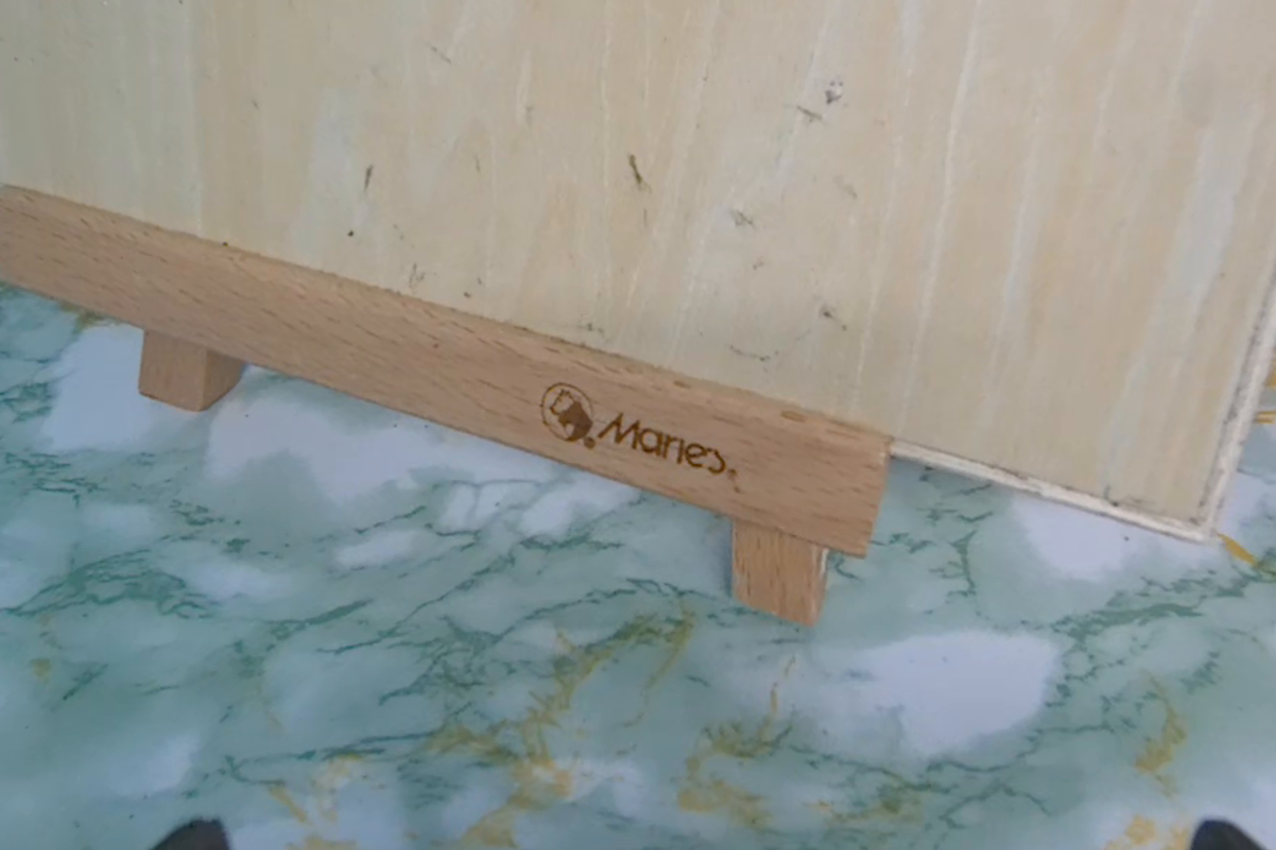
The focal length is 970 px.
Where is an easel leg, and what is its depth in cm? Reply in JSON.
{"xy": [795, 597], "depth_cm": 20.1}
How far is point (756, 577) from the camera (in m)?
0.203
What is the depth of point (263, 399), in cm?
24.6
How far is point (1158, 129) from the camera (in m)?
0.148
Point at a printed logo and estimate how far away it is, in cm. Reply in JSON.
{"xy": [564, 409], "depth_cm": 17.8}
